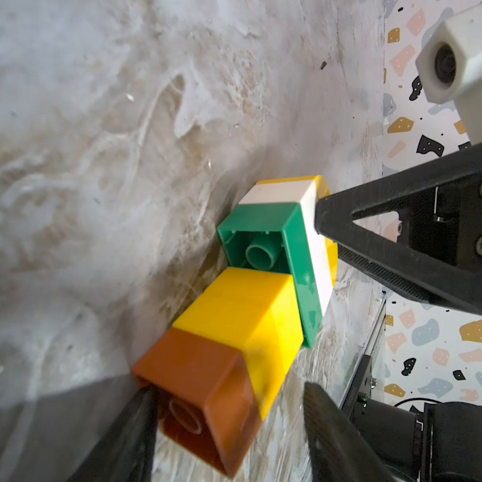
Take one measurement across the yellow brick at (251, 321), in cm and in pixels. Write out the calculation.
Real size ≈ 4.2 cm
Edge pixels: (214, 282), (291, 363)
Size in pixels = √((291 - 214)² + (363 - 282)²) = 112 px
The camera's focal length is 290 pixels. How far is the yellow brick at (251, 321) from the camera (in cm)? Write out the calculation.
Depth = focal length × real size / size in pixels = 290 × 4.2 / 112 = 10.9 cm
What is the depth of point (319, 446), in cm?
7.8
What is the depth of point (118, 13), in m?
0.084
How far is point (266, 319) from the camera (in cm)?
10.0
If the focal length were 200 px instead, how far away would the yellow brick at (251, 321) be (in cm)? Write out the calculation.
Depth = focal length × real size / size in pixels = 200 × 4.2 / 112 = 7.5 cm
